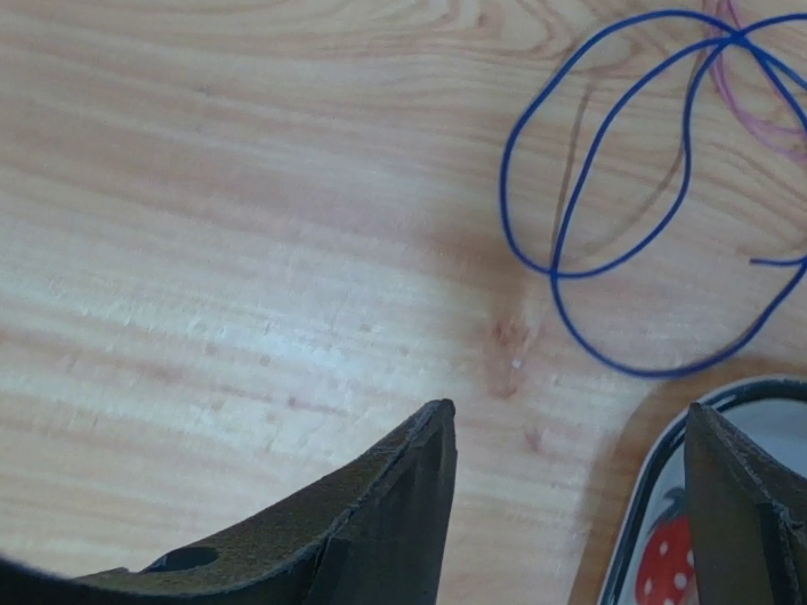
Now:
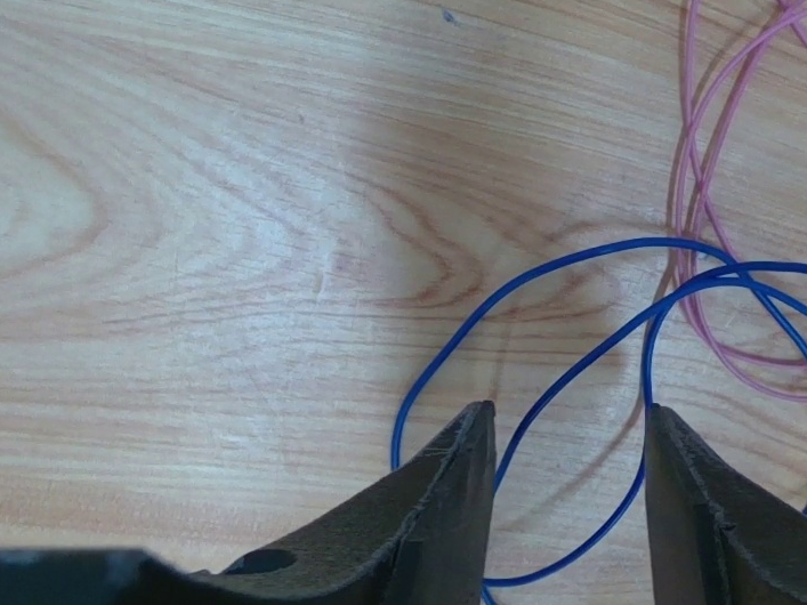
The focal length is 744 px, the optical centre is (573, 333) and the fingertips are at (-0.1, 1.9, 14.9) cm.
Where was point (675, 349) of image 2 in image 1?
[707, 112]
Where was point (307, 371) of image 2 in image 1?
[449, 100]
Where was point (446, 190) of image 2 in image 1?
out of view
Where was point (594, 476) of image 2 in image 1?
[646, 211]
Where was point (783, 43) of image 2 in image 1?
out of view
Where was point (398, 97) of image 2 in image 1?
out of view
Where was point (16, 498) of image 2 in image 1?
[236, 179]
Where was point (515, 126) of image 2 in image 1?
out of view
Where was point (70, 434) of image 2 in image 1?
[281, 131]
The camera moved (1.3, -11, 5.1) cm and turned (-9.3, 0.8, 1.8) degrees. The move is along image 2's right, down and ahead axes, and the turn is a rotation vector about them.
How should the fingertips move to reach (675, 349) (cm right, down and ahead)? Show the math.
Same point in image 1: (707, 112)
Lens distortion: small
Corrected for the turn = (707, 112) rotated by (9.3, -0.8, -1.8) degrees = (695, -31)
Parallax in y = -31 - 349 = -380 px
Pixels from centre = -31 - 333 = -364 px
Depth = (focal length × move down - pixels from centre × move ahead) / parallax = (744 × (-11) - (-364) × 5.1) / (-380) = (-8184 - (-1856.4)) / (-380) = -6327.6 / (-380) = 16.7 cm
Right of the camera = (x - centre x) × depth / focal length = (675 - 573) × 16.7 / 744 = 2.3 cm
Down from the camera = (y - centre y) × depth / focal length = (349 - 333) × 16.7 / 744 = 0.4 cm
Offset = (right, down, depth) - fingertips = (2.3, 0.4, 16.7) - (-0.1, 1.9, 14.9) = (2.4, -1.5, 1.8) cm
Between the fingers? no
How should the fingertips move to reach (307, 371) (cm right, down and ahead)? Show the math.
Same point in image 1: (449, 100)
Lens distortion: small
Corrected for the turn = (449, 100) rotated by (9.3, -0.8, -1.8) degrees = (420, -37)
Parallax in y = -37 - 371 = -408 px
Pixels from centre = -37 - 333 = -370 px
Depth = (focal length × move down - pixels from centre × move ahead) / parallax = (744 × (-11) - (-370) × 5.1) / (-408) = (-8184 - (-1887)) / (-408) = -6297 / (-408) = 15.4 cm
Right of the camera = (x - centre x) × depth / focal length = (307 - 573) × 15.4 / 744 = -5.5 cm
Down from the camera = (y - centre y) × depth / focal length = (371 - 333) × 15.4 / 744 = 0.8 cm
Offset = (right, down, depth) - fingertips = (-5.5, 0.8, 15.4) - (-0.1, 1.9, 14.9) = (-5.4, -1.1, 0.5) cm
Between the fingers? no
